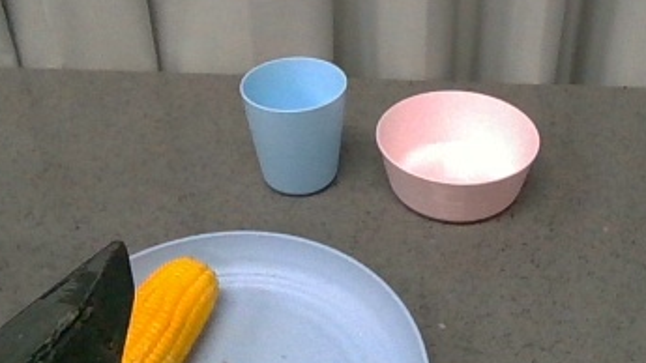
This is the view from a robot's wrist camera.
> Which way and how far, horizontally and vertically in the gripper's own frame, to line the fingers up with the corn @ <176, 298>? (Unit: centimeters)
To line the gripper up with the corn @ <176, 298> in its own frame, it should move 11.2cm to the left and 23.8cm down.
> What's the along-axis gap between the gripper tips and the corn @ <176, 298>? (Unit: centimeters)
Along where the gripper points, the separation between its tips and the corn @ <176, 298> is 22.6cm.
